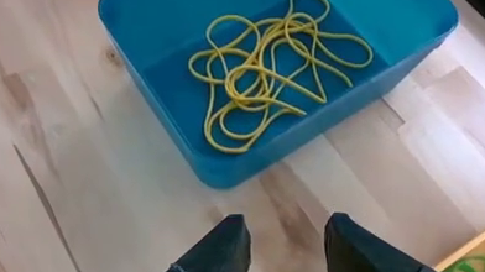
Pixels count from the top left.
What's the sideways correction so the jaws line up with the blue basket at pixel (161,8) in millimetres? Format: JSON Use signs: + is right. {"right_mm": -69}
What up/down adjustment of the end effector, in its own frame, centers it on the blue basket at pixel (161,8) in millimetres? Format: JSON Positive means up. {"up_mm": 60}
would 300 millimeters of forward travel leave the gripper short of the blue basket at pixel (161,8)
Format: JSON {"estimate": false}
